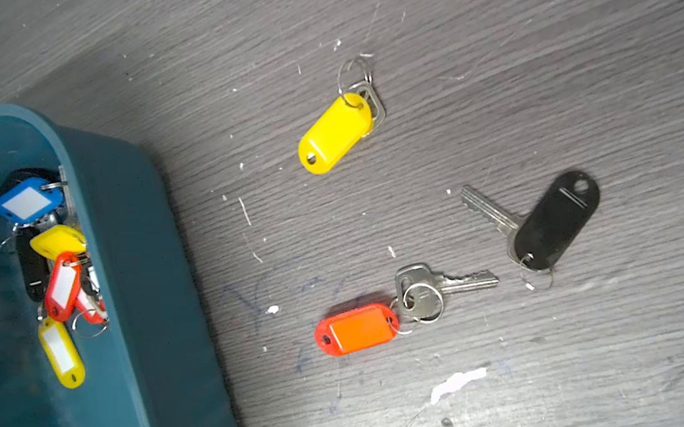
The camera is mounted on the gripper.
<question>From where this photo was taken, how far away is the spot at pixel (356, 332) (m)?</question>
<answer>about 0.235m</answer>
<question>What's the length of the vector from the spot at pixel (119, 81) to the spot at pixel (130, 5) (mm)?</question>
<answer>about 47mm</answer>
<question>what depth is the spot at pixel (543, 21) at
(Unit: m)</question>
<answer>about 0.186m</answer>
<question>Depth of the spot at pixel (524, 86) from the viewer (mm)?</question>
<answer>about 191mm</answer>
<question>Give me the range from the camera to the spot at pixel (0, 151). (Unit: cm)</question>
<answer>about 29.2cm</answer>
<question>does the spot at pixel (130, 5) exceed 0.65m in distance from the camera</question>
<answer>no</answer>
